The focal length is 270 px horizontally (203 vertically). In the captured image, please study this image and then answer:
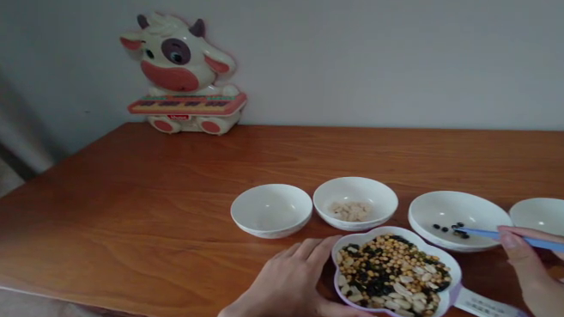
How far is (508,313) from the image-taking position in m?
0.215

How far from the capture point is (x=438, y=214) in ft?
1.166

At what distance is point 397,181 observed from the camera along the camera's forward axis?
18.73 inches

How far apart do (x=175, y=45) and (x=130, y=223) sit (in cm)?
47.4

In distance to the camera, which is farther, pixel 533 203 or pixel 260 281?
pixel 533 203

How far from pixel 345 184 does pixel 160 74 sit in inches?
21.34

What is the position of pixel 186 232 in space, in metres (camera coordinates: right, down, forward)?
(-0.154, 0.157, 0.415)

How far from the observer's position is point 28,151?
2.209ft

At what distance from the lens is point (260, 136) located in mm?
711

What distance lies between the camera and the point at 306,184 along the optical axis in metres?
0.498

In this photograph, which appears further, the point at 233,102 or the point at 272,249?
the point at 233,102

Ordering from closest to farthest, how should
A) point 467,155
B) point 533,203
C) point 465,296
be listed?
point 465,296 → point 533,203 → point 467,155

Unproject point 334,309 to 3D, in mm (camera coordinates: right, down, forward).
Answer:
(56, 210, 247)

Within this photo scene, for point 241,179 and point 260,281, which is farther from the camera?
point 241,179

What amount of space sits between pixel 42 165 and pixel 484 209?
0.910 m

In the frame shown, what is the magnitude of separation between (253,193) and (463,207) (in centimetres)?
30.3

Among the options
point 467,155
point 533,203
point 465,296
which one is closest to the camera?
point 465,296

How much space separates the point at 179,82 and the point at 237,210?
460 millimetres

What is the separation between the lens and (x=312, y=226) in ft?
1.250

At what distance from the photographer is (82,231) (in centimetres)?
44.9

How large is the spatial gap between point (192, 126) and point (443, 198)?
61.9cm

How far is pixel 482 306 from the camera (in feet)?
0.732

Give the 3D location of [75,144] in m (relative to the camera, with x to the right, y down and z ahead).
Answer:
(-0.590, -0.047, 0.814)
